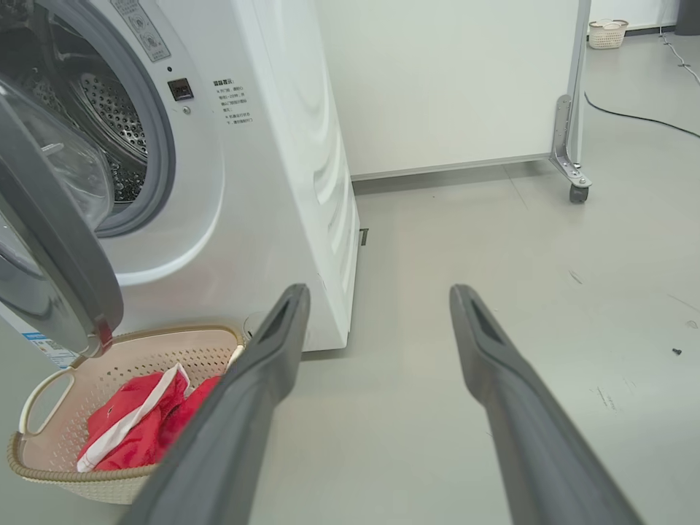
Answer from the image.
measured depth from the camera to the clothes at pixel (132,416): 48.6 cm.
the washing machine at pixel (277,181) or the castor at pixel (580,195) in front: The washing machine.
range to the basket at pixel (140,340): 59.0 cm.
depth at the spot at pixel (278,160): 44.1 cm.
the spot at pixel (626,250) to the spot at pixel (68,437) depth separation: 9.2 cm.
